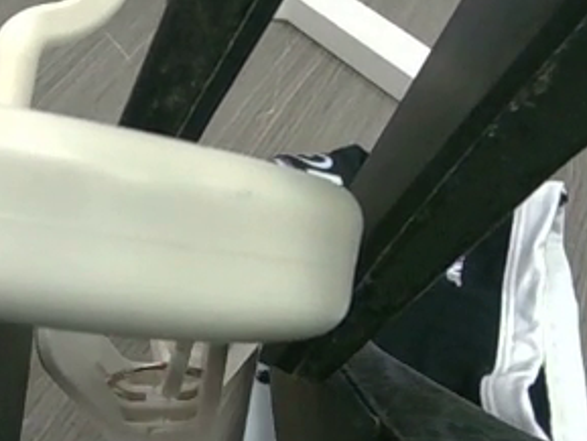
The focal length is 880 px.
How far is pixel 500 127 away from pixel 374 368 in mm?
36

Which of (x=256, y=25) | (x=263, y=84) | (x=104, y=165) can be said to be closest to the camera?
(x=104, y=165)

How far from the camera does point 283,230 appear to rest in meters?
0.07

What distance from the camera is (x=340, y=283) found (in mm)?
75

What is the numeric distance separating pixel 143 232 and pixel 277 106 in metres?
0.41

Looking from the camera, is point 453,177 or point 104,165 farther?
point 453,177

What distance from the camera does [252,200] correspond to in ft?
0.21

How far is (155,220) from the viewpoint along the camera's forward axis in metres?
0.06

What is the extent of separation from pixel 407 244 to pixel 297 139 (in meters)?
0.37

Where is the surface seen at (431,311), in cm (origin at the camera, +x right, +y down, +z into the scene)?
(5.7, 3.8, 38.7)

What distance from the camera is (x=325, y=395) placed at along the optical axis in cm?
10.1

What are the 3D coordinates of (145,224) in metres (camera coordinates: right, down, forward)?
(-0.011, 0.000, 0.061)

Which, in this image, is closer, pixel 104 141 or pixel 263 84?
pixel 104 141

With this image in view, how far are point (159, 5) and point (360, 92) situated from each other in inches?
5.20

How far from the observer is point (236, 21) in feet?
0.26

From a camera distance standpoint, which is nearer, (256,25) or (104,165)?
(104,165)

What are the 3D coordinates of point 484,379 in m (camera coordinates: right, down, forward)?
(0.072, 0.061, 0.356)

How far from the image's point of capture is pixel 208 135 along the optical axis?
446 mm

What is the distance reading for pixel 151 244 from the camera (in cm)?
6.1

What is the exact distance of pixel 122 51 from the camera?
1.578ft

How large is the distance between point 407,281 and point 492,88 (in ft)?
0.07

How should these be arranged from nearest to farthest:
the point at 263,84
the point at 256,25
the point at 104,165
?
the point at 104,165
the point at 256,25
the point at 263,84
